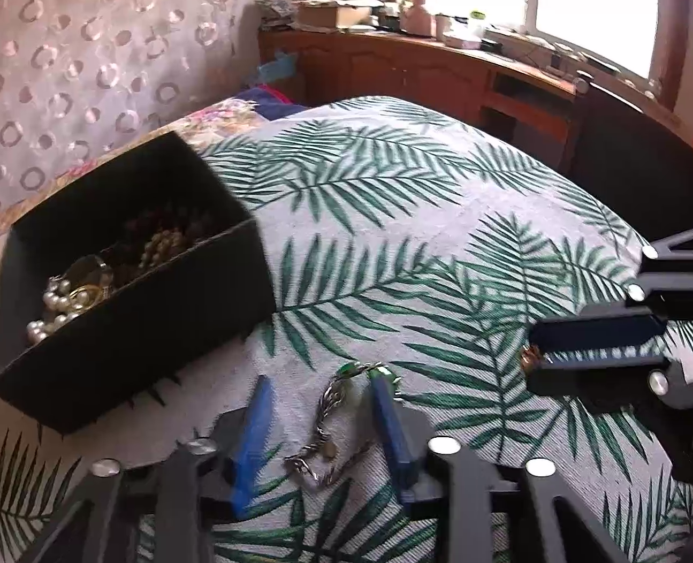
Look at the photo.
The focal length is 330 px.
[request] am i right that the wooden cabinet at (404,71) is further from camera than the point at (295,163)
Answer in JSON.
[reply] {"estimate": true}
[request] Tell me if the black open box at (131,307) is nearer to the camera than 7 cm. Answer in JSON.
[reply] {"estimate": false}
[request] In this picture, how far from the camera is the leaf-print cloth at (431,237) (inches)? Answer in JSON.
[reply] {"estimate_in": 7.4}
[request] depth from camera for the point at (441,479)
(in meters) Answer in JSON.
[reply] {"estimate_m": 0.066}
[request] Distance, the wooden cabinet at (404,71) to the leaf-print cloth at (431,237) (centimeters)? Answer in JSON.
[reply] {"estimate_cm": 133.8}
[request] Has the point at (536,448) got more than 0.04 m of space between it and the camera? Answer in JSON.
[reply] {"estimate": true}
